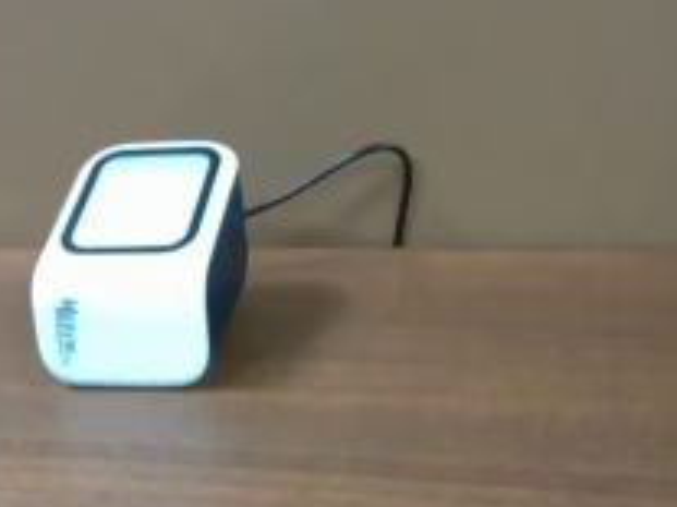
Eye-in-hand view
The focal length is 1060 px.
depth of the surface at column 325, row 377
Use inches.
20.2 inches
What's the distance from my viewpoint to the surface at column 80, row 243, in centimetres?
52.2 centimetres
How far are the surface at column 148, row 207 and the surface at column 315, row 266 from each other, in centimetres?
13.0 centimetres
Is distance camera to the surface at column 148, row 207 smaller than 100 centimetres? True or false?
True
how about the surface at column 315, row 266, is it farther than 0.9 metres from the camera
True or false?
False
